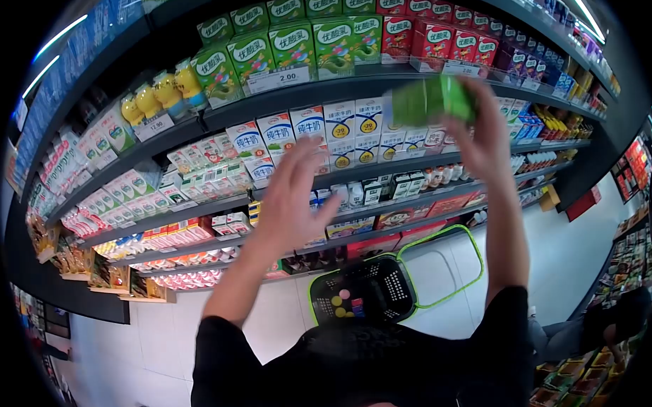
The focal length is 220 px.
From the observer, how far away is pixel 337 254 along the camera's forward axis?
1.165m

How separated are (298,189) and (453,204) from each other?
1000 millimetres

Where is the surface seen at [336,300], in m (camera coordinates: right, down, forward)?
(0.060, 0.588, 1.219)

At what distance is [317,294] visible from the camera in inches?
41.69

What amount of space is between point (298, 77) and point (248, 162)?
0.238 metres

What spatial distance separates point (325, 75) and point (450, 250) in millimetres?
1471

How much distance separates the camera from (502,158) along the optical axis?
0.180m

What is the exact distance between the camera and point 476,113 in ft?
0.609

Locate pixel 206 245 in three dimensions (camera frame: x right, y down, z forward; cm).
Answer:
(-52.1, 17.8, 83.3)

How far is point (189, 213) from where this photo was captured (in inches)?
25.70

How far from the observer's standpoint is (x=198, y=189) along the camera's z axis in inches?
19.41

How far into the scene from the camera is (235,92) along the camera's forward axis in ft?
1.015

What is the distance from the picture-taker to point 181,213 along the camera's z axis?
2.037 ft

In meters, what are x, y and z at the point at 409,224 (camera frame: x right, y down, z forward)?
(0.416, 0.104, 1.033)

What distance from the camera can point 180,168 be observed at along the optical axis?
0.469m
